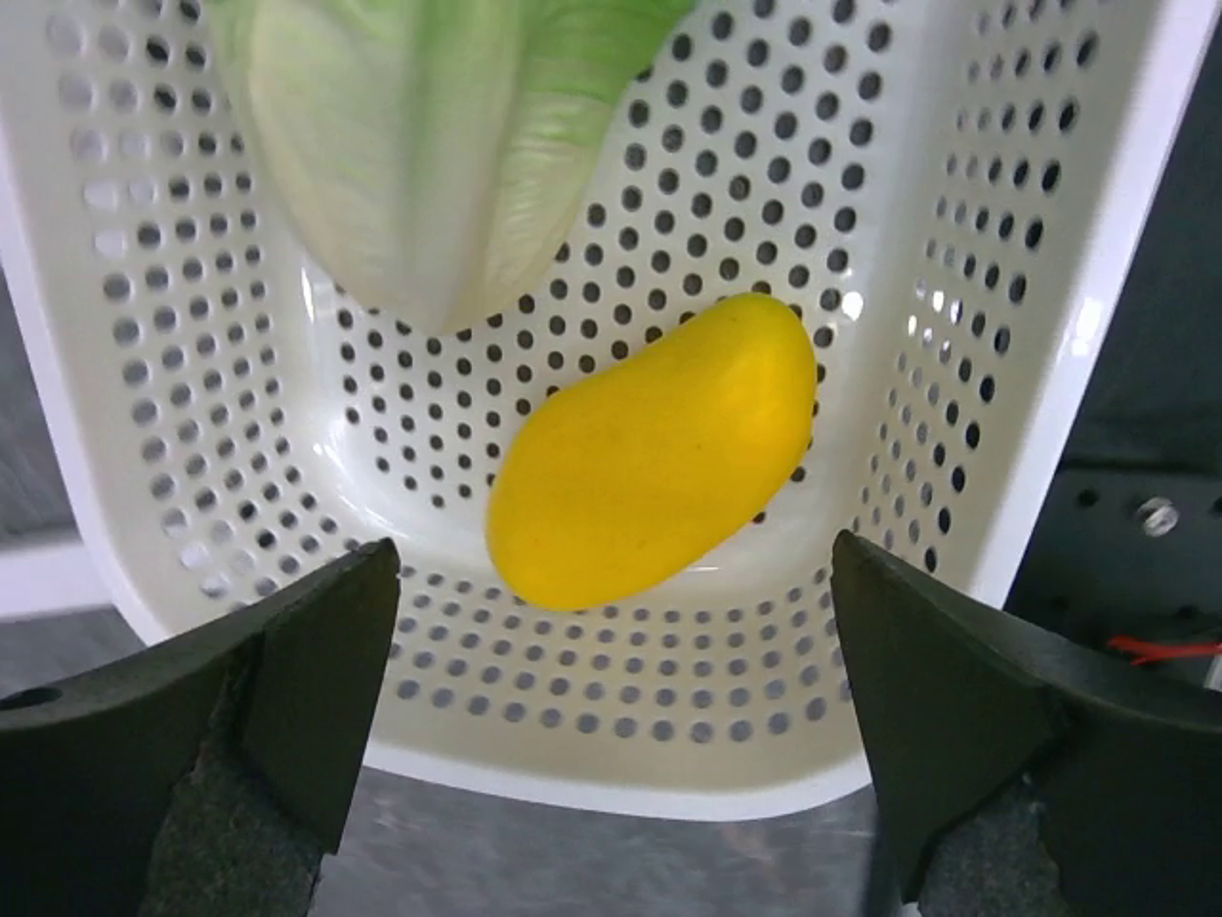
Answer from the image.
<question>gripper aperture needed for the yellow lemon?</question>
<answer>About 6 centimetres.</answer>
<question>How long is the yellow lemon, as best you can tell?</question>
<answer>About 11 centimetres.</answer>
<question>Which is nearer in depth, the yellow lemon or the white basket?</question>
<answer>The white basket.</answer>
